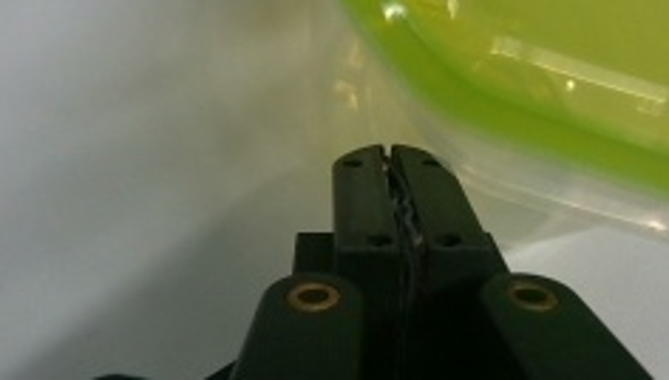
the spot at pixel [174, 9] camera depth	15.3 cm.
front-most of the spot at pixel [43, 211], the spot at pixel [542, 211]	The spot at pixel [43, 211].
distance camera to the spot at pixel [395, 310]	7.9 cm.
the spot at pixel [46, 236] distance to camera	12.2 cm.
